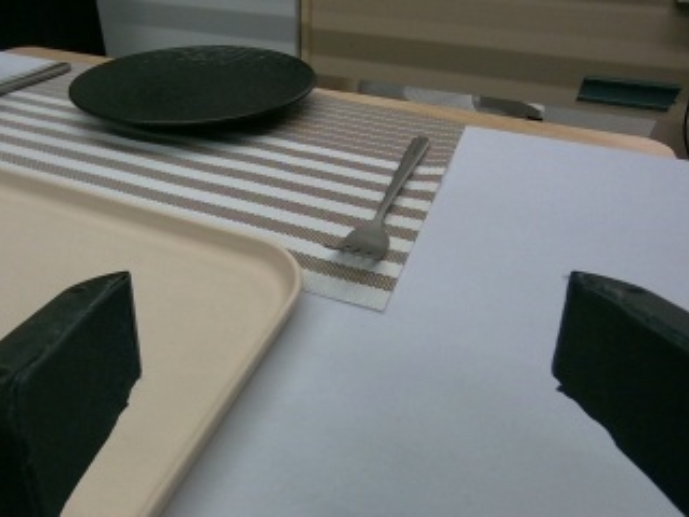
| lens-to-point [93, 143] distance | 33.5 cm |
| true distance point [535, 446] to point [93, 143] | 34.0 cm |
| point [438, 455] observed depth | 16.1 cm |
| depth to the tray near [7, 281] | 20.8 cm |
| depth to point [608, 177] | 33.4 cm |
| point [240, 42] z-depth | 145.2 cm |
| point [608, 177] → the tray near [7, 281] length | 36.8 cm |
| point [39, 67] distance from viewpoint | 47.2 cm |
